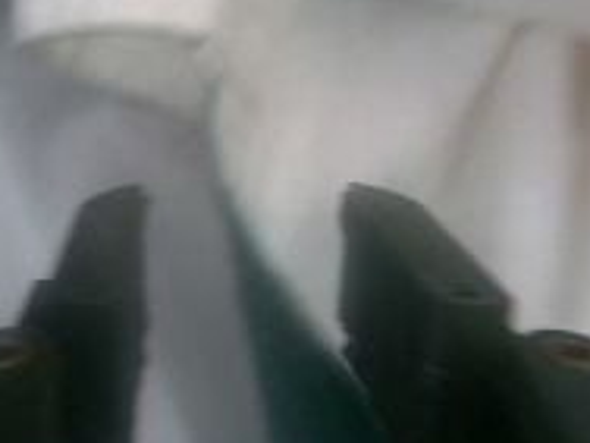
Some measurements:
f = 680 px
Which lies at a shorter distance from the camera: the point at (x=48, y=161) or the point at (x=86, y=318)?
The point at (x=86, y=318)
what is distance between the point at (x=475, y=384) and the point at (x=211, y=174)
[inches]
~5.8 inches
How far is the point at (x=32, y=403) from me, looking through this camera? [inches]
~2.3 inches
